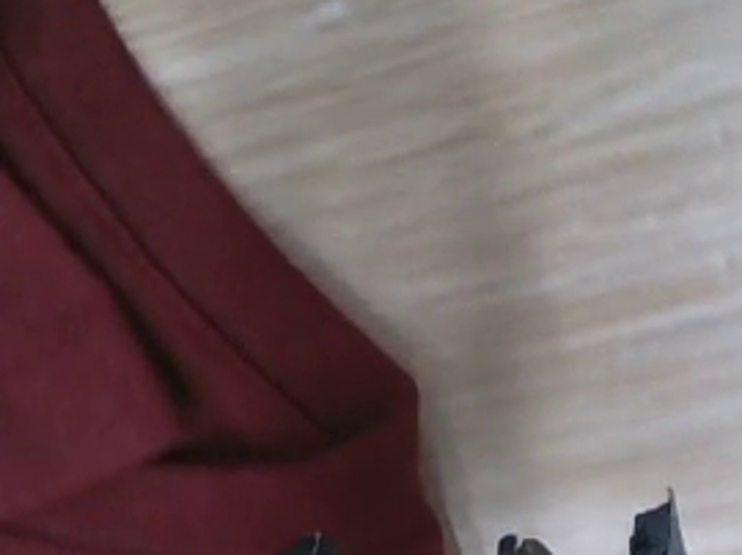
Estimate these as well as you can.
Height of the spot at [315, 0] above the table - 0.0cm
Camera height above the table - 15.2cm
